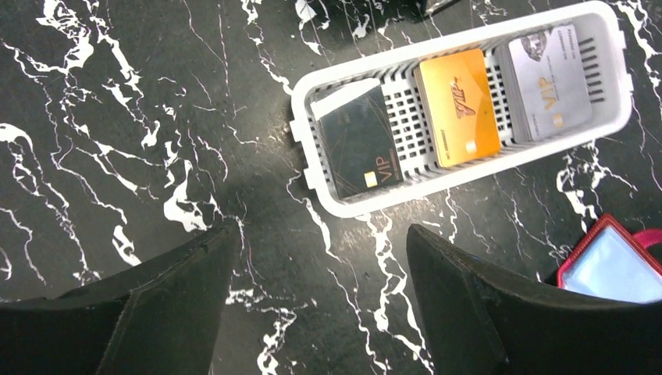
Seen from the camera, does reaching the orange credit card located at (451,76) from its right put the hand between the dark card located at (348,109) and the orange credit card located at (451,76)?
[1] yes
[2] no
[2] no
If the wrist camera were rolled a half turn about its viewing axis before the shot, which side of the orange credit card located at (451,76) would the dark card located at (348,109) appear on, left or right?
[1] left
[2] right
[2] right
